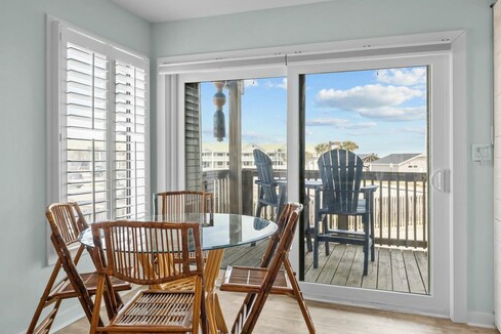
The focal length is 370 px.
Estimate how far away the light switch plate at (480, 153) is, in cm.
265.6
